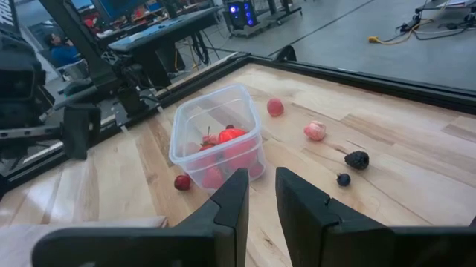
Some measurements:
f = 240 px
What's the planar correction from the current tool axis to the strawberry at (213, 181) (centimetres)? 4.4 centimetres left, 11.5 centimetres down
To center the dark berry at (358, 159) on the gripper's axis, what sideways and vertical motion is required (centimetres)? 13.3 centimetres right, 7.5 centimetres down
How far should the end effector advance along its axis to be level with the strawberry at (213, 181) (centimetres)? 18.2 centimetres
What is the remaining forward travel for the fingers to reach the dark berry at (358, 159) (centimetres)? 16.5 centimetres
